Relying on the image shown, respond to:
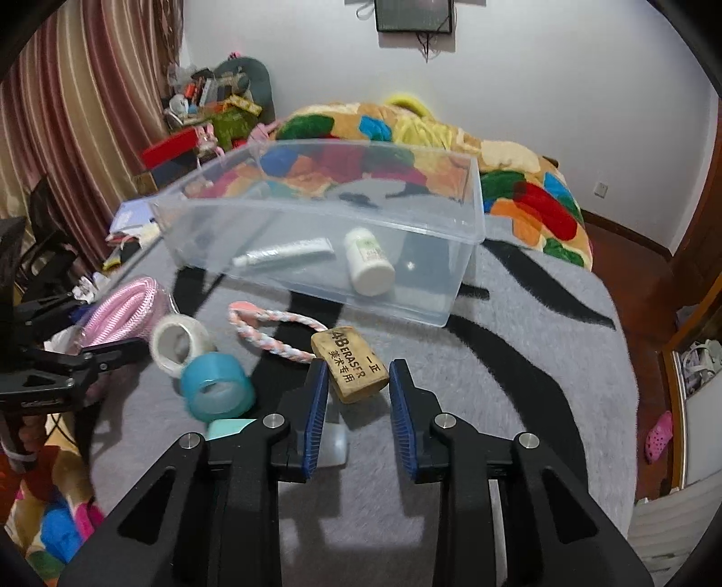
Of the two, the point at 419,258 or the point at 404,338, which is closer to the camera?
the point at 419,258

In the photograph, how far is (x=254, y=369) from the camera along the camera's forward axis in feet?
0.523

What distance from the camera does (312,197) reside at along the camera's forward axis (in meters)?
0.307

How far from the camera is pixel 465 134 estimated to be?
25.65 inches

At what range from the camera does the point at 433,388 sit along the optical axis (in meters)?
0.146

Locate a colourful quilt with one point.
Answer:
(406, 136)

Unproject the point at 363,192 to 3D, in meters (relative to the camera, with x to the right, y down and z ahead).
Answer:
(0.009, -0.115, 0.282)

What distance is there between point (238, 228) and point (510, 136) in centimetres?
166.6

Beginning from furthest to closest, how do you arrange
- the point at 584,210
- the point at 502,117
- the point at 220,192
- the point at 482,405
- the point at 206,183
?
the point at 584,210
the point at 502,117
the point at 220,192
the point at 206,183
the point at 482,405

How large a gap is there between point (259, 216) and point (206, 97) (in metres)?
1.876

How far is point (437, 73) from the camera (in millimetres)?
1089

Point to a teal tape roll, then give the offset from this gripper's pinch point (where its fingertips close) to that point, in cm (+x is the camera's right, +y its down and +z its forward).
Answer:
[216, 391], offset (-7.0, 0.9, -0.8)

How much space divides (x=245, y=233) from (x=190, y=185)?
4.42 inches

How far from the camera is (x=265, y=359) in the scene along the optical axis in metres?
0.164

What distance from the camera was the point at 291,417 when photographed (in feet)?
0.257

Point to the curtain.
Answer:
(90, 113)

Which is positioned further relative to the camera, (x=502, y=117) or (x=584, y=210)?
(x=584, y=210)

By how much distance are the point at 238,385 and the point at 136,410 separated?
0.096 m

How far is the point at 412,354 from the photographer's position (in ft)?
0.532

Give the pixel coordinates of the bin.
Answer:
(469, 194)

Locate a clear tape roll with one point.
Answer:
[178, 346]

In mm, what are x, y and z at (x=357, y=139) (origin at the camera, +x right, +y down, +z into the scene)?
(6, -412, 635)
